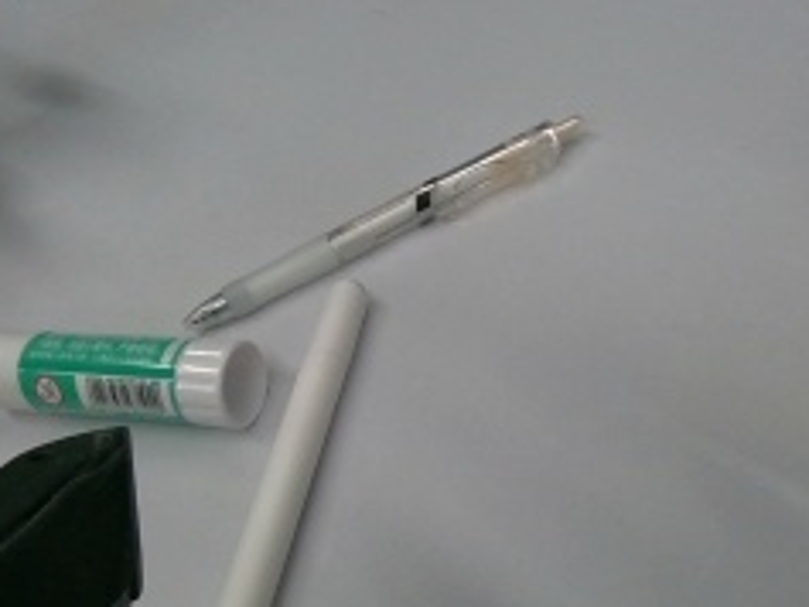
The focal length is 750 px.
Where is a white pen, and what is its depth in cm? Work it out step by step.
Position in the image: (520, 161)
Edge pixels: (187, 325), (578, 130)
Size in the image = √((578 − 187)² + (325 − 130)²) = 437 px
Actual size ≈ 14.6 cm
Depth = focal length × actual size / size in the image = 750 × 14.6 / 437 = 25.1 cm
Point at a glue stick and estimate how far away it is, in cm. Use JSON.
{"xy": [107, 376], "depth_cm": 21.0}
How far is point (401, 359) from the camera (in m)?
0.216
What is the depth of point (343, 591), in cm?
17.8
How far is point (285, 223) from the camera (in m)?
0.267
